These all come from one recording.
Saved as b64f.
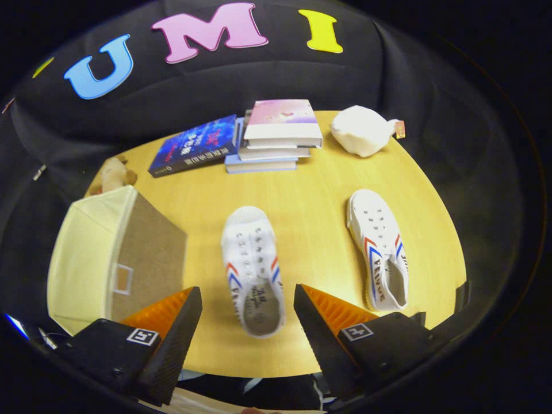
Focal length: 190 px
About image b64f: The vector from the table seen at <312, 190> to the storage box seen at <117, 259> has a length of 0.373 m.
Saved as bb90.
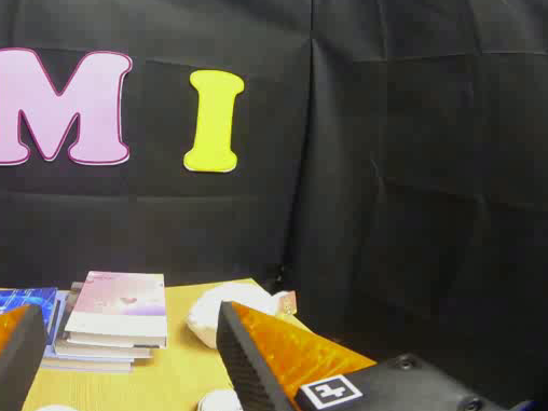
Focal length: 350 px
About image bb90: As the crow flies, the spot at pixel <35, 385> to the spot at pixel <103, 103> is 0.712 m.
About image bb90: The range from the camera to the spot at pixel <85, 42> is 0.668 m.
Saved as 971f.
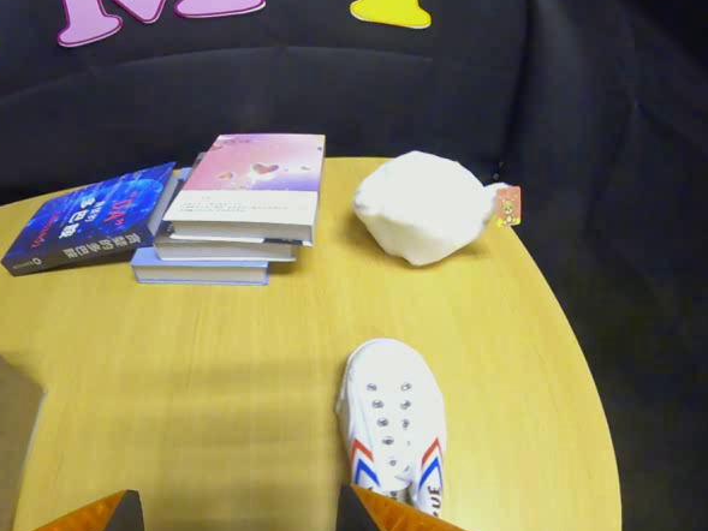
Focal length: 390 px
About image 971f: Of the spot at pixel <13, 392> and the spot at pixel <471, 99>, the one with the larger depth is the spot at pixel <471, 99>.
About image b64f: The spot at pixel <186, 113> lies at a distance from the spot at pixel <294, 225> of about 0.645 m.
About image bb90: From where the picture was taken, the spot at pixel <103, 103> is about 0.730 m away.
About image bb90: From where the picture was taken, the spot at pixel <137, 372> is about 0.501 m away.
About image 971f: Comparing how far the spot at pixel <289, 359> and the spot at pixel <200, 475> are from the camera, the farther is the spot at pixel <289, 359>.
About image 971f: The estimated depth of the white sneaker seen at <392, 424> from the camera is 0.283 m.
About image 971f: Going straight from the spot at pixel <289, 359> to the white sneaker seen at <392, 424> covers 0.137 m.
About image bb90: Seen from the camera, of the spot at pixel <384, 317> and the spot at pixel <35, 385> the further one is the spot at pixel <384, 317>.
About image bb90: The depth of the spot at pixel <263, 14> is 0.935 m.
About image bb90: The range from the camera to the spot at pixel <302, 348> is 0.114 m.
